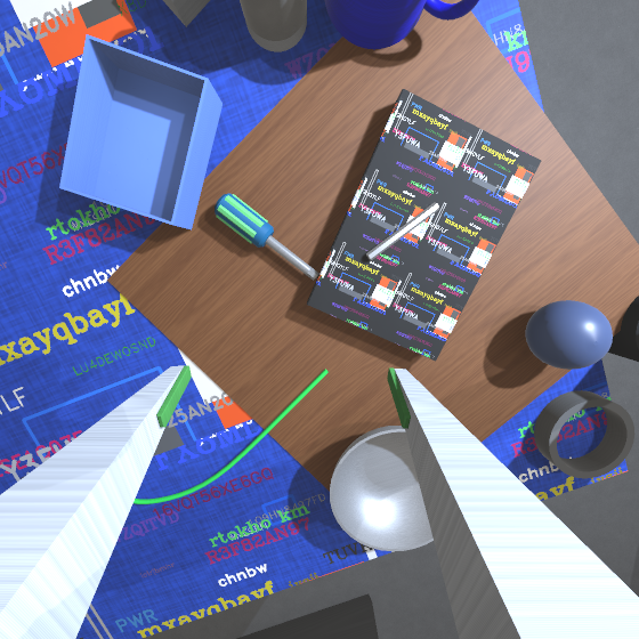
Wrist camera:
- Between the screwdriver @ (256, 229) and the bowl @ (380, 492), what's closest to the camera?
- It looks like the screwdriver is nearer.
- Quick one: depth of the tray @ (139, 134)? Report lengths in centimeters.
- Close to 30.3 centimeters.
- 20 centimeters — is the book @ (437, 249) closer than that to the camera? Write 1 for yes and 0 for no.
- 0
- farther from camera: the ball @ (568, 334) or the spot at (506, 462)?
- It's the spot at (506, 462).
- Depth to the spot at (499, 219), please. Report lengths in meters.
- Looks like 0.301 meters.
